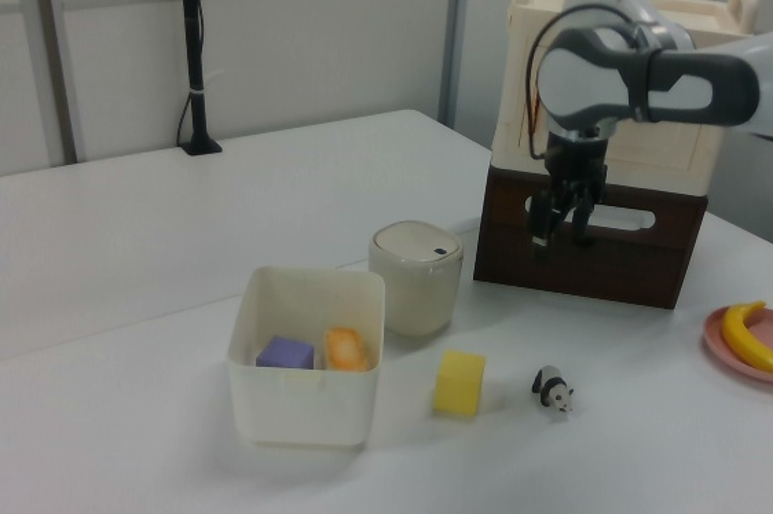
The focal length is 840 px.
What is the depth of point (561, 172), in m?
1.032
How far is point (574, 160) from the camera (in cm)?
101.7
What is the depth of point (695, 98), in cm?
74.2
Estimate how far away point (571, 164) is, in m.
1.022
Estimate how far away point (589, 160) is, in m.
1.018
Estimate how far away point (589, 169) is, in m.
1.026
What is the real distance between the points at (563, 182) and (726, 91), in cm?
33.4
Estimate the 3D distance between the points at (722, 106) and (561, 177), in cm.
32.3
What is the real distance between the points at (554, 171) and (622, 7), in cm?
21.1
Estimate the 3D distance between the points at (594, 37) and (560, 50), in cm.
3.5
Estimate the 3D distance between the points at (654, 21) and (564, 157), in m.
0.194
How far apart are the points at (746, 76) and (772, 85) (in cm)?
2.3
